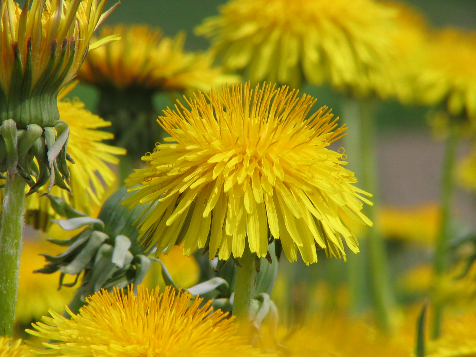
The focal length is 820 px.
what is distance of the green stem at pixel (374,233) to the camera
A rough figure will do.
16 centimeters
